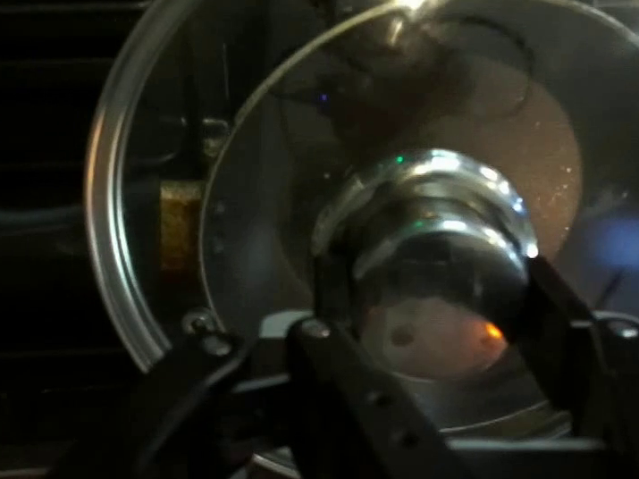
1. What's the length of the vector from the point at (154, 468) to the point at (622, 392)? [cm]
7.0
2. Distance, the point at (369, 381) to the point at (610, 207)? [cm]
13.7
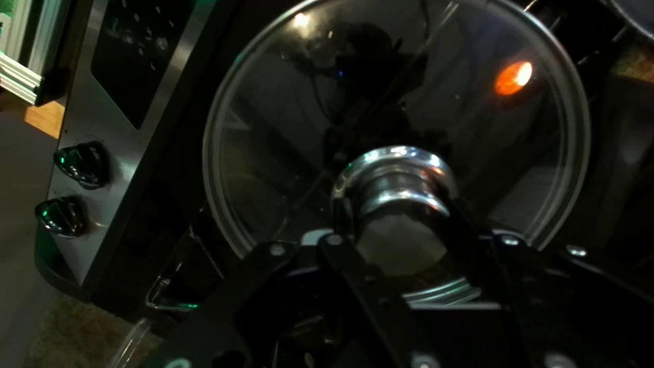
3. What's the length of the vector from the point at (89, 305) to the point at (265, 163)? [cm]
39.5
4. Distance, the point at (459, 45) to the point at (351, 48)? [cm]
4.9
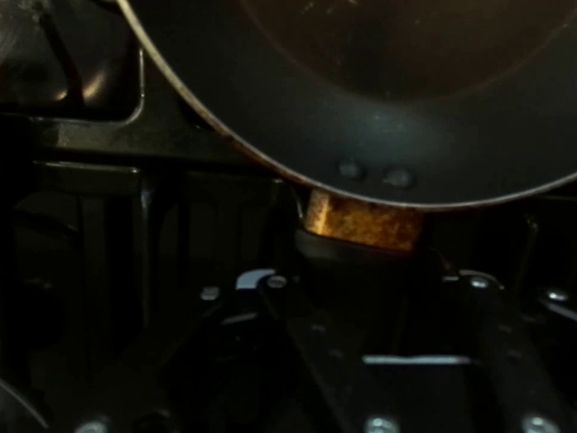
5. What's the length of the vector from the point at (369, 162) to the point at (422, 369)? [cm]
7.9
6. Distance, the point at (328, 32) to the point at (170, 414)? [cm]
14.2
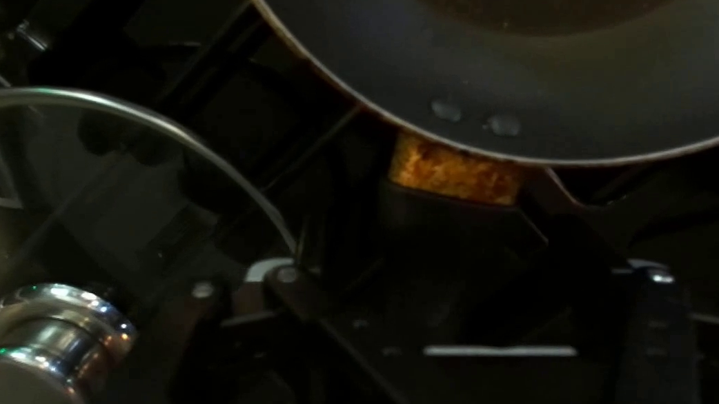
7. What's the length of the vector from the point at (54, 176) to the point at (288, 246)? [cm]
9.4
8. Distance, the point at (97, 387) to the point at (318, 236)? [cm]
9.8
